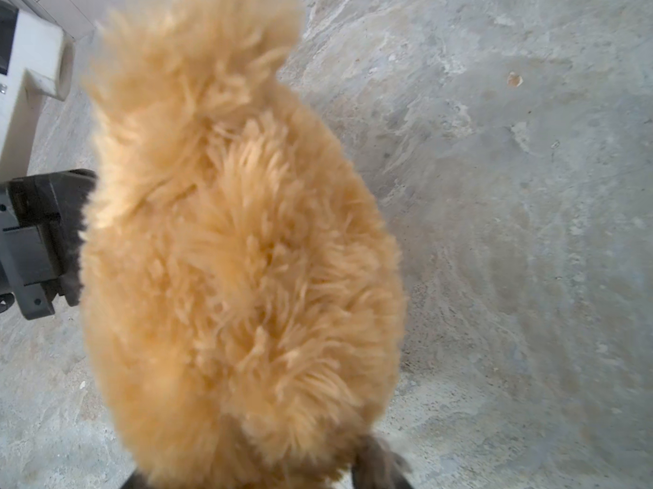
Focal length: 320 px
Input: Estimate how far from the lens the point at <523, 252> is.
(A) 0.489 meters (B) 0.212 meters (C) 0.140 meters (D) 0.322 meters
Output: B
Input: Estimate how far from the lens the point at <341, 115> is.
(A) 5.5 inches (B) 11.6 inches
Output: B
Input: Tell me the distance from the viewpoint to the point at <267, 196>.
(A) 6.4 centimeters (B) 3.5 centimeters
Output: A
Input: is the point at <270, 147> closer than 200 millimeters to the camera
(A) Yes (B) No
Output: A
